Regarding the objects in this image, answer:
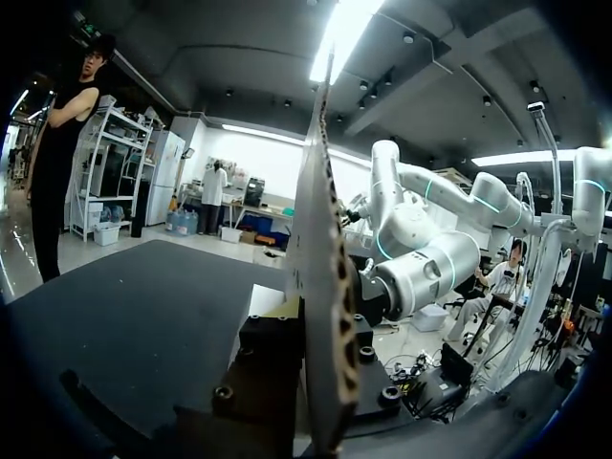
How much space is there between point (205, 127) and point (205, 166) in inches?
42.34

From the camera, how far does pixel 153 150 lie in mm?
2833

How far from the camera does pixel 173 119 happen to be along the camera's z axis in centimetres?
370.7

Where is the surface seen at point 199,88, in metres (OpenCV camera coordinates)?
(-2.586, -3.250, 3.496)

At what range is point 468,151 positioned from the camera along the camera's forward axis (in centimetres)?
342.7

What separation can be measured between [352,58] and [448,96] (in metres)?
1.62

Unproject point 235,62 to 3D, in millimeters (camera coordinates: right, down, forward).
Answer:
(-1291, -2905, 2585)

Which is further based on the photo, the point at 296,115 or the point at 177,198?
the point at 296,115

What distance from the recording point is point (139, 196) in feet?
8.84

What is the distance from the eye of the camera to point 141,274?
351 mm

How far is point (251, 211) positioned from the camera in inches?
170.47

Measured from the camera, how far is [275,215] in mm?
4423

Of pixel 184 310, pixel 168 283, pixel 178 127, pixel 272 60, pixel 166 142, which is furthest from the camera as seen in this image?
pixel 178 127

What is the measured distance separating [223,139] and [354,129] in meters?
3.23

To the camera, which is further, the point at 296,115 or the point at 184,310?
the point at 296,115

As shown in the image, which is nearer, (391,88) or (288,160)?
(391,88)

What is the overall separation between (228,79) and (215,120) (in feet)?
4.10

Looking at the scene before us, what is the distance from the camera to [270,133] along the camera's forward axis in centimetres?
448.4

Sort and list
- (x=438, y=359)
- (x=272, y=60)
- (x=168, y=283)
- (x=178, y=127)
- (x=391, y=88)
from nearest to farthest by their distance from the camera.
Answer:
1. (x=168, y=283)
2. (x=438, y=359)
3. (x=391, y=88)
4. (x=272, y=60)
5. (x=178, y=127)

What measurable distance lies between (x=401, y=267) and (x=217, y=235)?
4.22m

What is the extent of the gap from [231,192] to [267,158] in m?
1.21

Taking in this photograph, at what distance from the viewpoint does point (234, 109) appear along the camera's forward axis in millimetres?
4070

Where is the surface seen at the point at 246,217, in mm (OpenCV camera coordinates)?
(-1390, -156, 4426)
